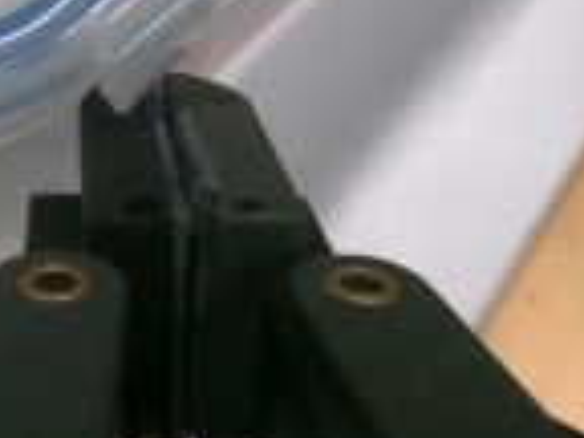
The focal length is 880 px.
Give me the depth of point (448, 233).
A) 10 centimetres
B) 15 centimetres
B)
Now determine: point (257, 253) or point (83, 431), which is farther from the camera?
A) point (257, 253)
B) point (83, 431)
A)
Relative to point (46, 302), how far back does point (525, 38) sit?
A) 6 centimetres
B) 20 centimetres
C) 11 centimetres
C)
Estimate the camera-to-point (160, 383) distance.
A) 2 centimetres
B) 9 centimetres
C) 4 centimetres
B)
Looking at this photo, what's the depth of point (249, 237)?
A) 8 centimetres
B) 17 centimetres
A)
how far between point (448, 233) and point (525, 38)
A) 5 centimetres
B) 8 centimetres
A)
